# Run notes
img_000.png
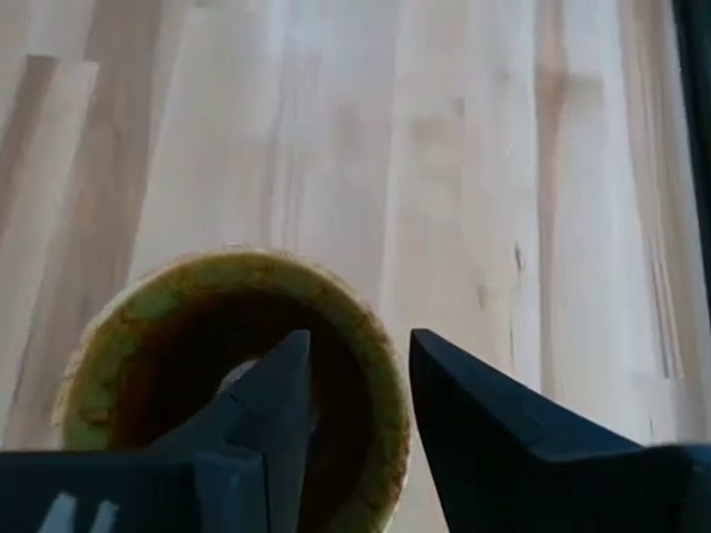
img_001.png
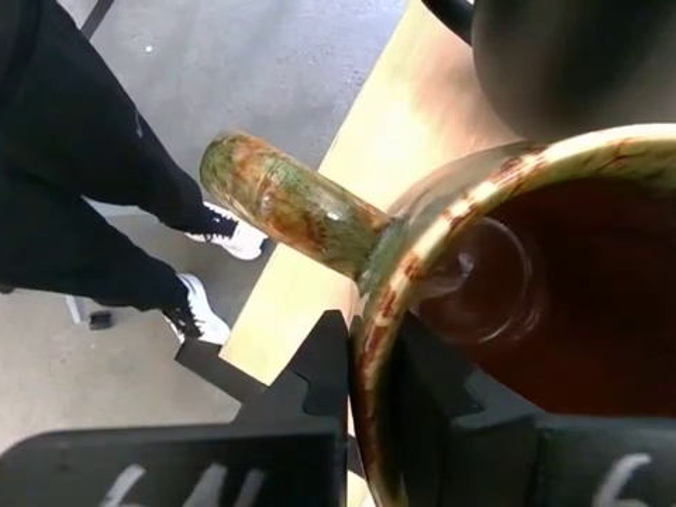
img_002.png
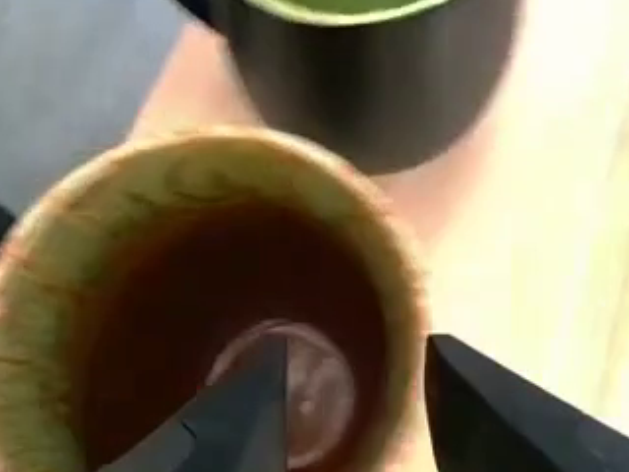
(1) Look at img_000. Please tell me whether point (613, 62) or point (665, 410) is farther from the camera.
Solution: point (613, 62)
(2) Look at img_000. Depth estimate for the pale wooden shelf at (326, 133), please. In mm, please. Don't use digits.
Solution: two hundred eighty-two millimetres
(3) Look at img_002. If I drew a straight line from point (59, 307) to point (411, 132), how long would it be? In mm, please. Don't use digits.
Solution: one hundred twenty-one millimetres
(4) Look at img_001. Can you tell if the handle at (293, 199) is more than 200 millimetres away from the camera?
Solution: nope
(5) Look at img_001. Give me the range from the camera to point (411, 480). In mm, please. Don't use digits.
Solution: eighty-six millimetres
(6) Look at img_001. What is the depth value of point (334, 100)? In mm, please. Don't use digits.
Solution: one thousand two hundred forty-four millimetres
